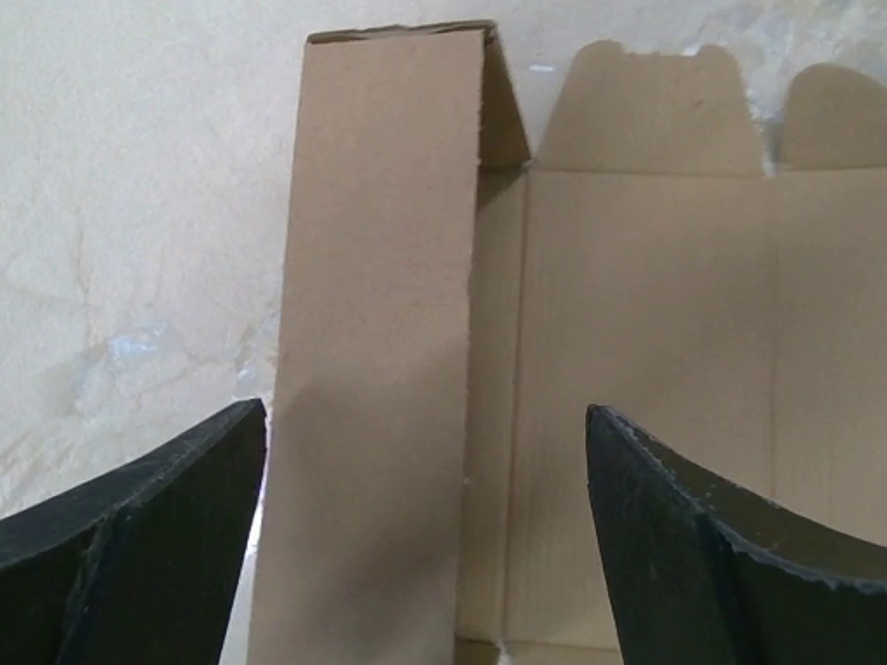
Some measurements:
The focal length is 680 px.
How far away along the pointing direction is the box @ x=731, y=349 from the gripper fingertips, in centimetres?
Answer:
7.0 cm
